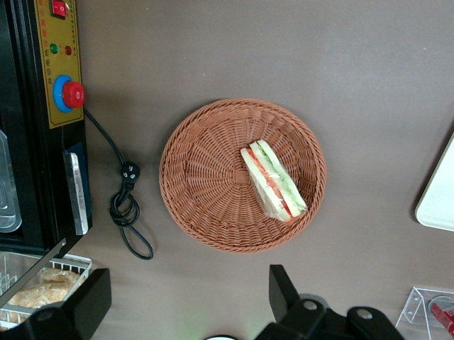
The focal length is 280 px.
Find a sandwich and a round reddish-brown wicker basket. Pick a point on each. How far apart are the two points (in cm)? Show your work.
Sandwich: at (284, 205), depth ≈ 42.6 cm
Round reddish-brown wicker basket: at (210, 200), depth ≈ 54.2 cm
Difference across the image ≈ 12.3 cm
Depth difference = 54.2 − 42.6 = 11.6 cm
Total distance = √(difference across the image² + depth difference²) = √(12.3² + 11.6²) = 16.9 cm
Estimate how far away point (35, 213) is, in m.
0.428
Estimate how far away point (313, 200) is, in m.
0.488
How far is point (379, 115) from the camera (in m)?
0.487
